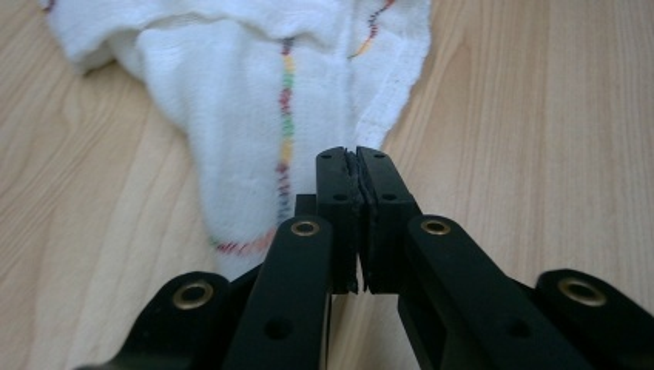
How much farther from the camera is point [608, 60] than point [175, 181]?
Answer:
Subtracting the depth of point [175, 181] from that of point [608, 60] gives 0.027 metres.
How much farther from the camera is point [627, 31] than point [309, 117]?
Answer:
Subtracting the depth of point [309, 117] from that of point [627, 31] gives 0.036 metres.
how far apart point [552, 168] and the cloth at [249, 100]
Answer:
Point [552, 168] and the cloth at [249, 100] sit about 0.123 metres from each other.
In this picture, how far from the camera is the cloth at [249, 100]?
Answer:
The cloth at [249, 100] sits 0.129 metres from the camera.
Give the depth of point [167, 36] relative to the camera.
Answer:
From the lens, point [167, 36] is about 0.131 metres away.
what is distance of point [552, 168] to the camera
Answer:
The depth of point [552, 168] is 0.133 metres.
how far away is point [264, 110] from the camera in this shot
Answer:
The distance between the lens and point [264, 110] is 0.130 metres.
